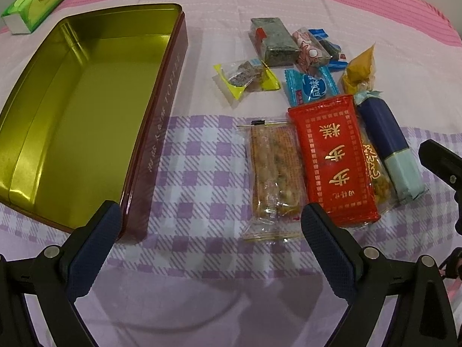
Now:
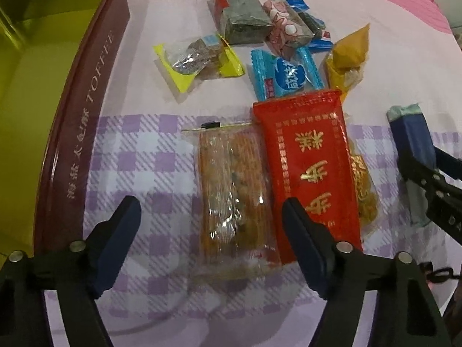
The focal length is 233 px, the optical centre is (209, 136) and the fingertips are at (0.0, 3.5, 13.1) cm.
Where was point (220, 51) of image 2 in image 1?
[262, 70]
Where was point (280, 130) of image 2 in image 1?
[308, 124]
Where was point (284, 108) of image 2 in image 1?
[311, 110]
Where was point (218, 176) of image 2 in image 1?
[265, 157]
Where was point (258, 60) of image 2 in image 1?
[290, 76]
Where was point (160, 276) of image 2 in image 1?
[217, 237]
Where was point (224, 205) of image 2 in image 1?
[269, 178]
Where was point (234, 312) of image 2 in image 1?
[275, 271]
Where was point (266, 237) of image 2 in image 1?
[301, 204]
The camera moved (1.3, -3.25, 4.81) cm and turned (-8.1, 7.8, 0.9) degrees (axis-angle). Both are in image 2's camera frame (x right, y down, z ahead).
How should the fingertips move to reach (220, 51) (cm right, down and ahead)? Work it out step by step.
Same point in image 1: (262, 70)
Lens distortion: small
With the camera's turn undone = (262, 70) rotated by (8.1, -7.8, -0.9) degrees = (230, 34)
Parallax in y = 34 - 51 = -17 px
Pixels from centre = 34 - 136 = -102 px
Depth = (focal length · move down - pixels from centre · move ahead) / parallax = (233 · (-3.25) - (-102) · 4.81) / (-17) = (-757.25 - (-490.62)) / (-17) = -266.63 / (-17) = 15.7 cm
Right of the camera ≈ 0.7 cm
Down from the camera ≈ -6.0 cm
From the fingertips = (right, down, depth) - fingertips = (0.7, -6.0, 15.7) - (0.0, 3.5, 13.1) = (0.7, -9.5, 2.6) cm
If I closed now, would that point be between the fingertips? no
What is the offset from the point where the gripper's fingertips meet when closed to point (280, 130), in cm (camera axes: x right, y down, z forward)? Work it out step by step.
Same point in image 1: (308, 124)
Lens distortion: small
With the camera's turn undone = (308, 124) rotated by (8.1, -7.8, -0.9) degrees = (273, 91)
Parallax in y = 91 - 130 = -39 px
Pixels from centre = 91 - 136 = -45 px
Depth = (focal length · move down - pixels from centre · move ahead) / parallax = (233 · (-3.25) - (-45) · 4.81) / (-39) = (-757.25 - (-216.45)) / (-39) = -540.8 / (-39) = 13.9 cm
Right of the camera ≈ 4.4 cm
Down from the camera ≈ -0.4 cm
From the fingertips = (right, down, depth) - fingertips = (4.4, -0.4, 13.9) - (0.0, 3.5, 13.1) = (4.4, -3.9, 0.8) cm
If I closed now, would that point be between the fingertips? no
